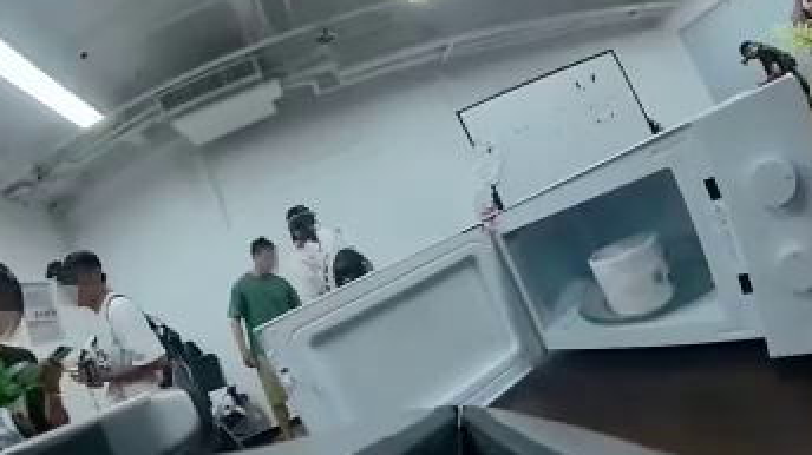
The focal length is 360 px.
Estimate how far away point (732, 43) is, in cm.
366.4
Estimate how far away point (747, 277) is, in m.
0.30
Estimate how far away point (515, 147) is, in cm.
218.7
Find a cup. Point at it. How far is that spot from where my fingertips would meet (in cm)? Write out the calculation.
Where the fingertips would meet: pixel (439, 401), depth ~ 10.7 cm
Cup: pixel (629, 269), depth ~ 42.7 cm
Forward = object depth - fingertip depth = 42.7 - 10.7 = 32.0 cm
Right of the fingertips ~ 21.9 cm
Down from the fingertips ~ -0.8 cm
Distance = sqrt(forward**2 + right**2 + down**2) = sqrt(32.0**2 + 21.9**2 + (-0.8)**2) = 38.8 cm
